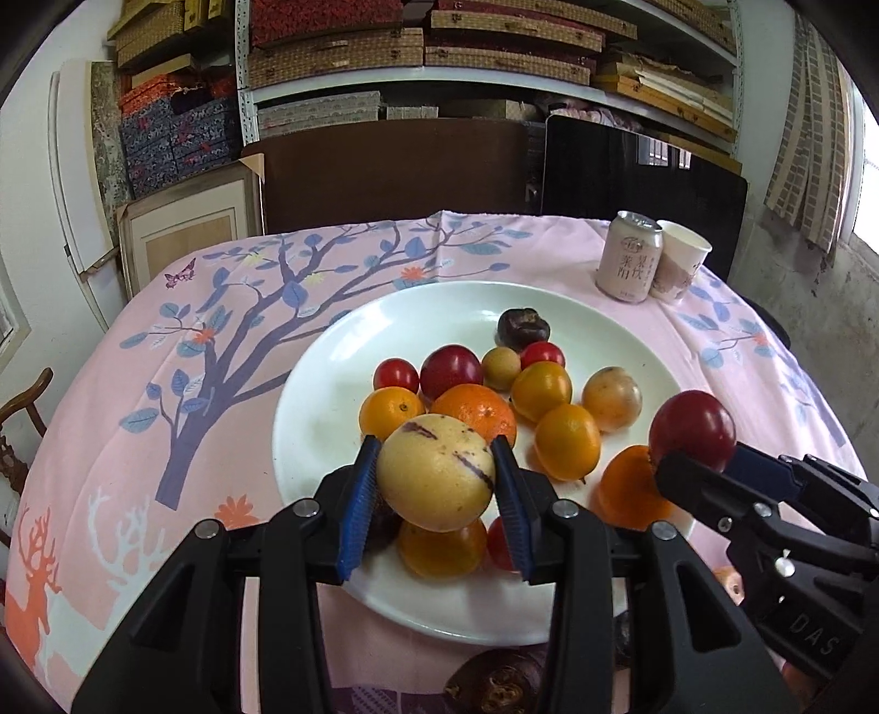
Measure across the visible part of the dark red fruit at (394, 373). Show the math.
Physical size ≈ 2.6 cm
Edge pixels: (374, 372), (418, 376)
Size in pixels = √((418 − 374)² + (376 − 372)²) = 44 px
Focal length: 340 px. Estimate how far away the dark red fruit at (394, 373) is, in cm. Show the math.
Depth = focal length × physical size ÷ size in pixels = 340 × 2.6 ÷ 44 = 20.1 cm
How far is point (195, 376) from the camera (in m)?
0.236
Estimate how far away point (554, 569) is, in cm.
6.2
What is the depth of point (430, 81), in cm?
75.1
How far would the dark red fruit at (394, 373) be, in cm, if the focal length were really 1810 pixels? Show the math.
Depth = focal length × physical size ÷ size in pixels = 1810 × 2.6 ÷ 44 = 107.0 cm
